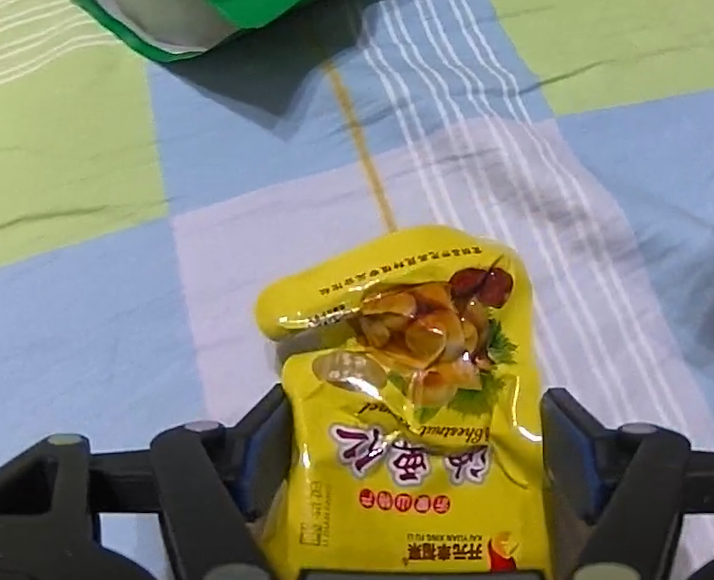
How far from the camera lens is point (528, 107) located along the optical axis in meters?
0.219

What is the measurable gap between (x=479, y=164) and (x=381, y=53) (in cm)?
6.5

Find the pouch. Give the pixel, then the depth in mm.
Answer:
[410,335], 153 mm

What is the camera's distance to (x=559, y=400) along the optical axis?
13.7 centimetres

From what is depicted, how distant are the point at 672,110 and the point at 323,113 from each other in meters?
0.136

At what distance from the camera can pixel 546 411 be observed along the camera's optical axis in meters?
0.138

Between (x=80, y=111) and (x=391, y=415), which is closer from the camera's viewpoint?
(x=391, y=415)

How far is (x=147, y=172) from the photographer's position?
0.703 ft

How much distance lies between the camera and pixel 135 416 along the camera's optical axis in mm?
181

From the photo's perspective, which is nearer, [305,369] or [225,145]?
[305,369]

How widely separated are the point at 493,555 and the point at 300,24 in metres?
0.205

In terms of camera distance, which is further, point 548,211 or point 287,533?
point 548,211

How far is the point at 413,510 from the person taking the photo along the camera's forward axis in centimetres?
13.8

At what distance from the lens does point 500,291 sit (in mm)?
165

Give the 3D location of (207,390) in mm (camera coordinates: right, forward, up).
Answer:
(-45, 183, -30)

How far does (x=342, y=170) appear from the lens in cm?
21.1

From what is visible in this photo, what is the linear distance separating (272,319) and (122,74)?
0.141 metres

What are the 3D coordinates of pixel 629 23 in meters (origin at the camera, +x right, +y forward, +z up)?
(0.117, 0.239, 0.116)
